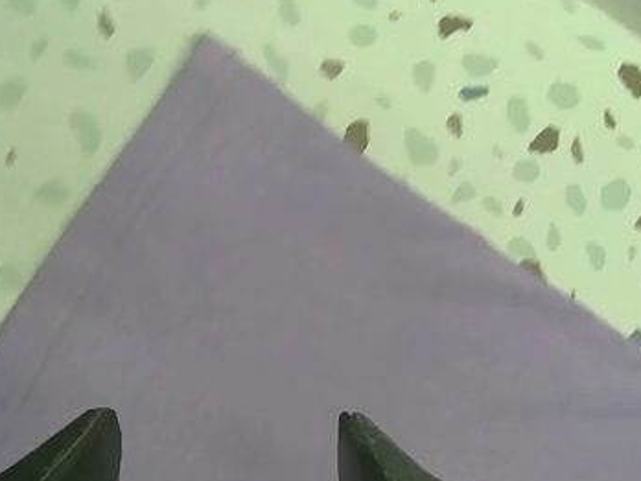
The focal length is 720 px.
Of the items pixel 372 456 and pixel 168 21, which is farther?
pixel 168 21

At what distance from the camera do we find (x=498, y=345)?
0.347 m

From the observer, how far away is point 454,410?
1.093 feet

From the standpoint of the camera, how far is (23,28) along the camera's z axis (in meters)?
0.284

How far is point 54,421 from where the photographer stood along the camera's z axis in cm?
26.6

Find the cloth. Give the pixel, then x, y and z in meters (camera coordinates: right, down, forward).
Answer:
(402, 340), at (0.037, 0.046, 0.328)

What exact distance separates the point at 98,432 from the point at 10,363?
16.1cm

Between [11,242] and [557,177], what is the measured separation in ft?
0.856

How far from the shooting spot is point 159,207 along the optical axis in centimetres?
29.4

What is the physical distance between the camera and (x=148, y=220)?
0.958 ft

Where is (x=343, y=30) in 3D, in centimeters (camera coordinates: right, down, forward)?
(1.0, -9.5, 33.9)

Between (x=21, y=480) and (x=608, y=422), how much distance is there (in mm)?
333

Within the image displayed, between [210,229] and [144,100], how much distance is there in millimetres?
60

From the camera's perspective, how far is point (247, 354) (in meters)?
0.300

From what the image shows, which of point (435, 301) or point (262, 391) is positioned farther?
point (435, 301)

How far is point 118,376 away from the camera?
10.95 inches

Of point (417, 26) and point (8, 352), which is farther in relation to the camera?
point (417, 26)

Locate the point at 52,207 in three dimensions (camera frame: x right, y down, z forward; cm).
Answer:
(-10.6, -1.3, 27.8)
